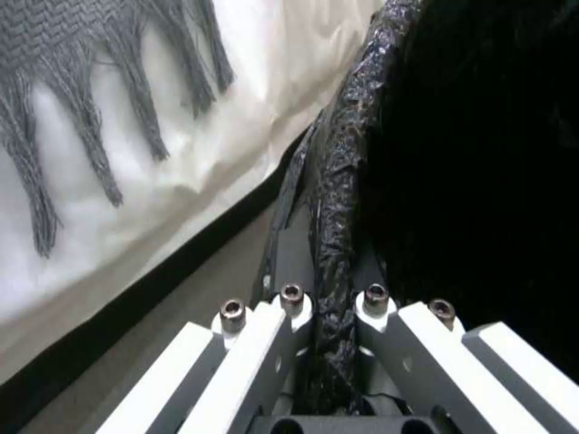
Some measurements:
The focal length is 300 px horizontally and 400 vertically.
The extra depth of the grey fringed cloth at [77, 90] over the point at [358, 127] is 0.136 m.
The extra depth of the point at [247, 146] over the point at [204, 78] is 0.057 m.
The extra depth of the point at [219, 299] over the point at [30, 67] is 0.297 m.
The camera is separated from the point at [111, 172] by 0.261 m.
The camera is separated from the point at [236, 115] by 0.341 m.
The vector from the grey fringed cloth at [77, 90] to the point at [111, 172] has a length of 0.054 m.
